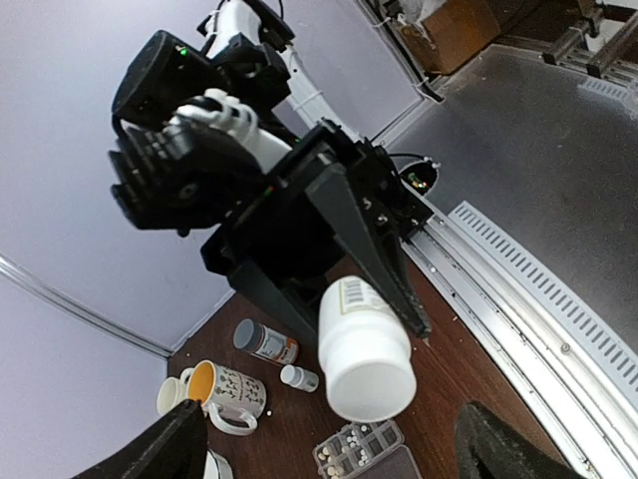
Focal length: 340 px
Horizontally, the small white bottle at [300, 377] falls on this side of the gripper in the photo: left
As the camera sees it, getting the grey-capped bottle at [264, 342] to the small white bottle at [300, 377] takes a move of 2.3 inches to the right, 1.8 inches down and 1.2 inches back.
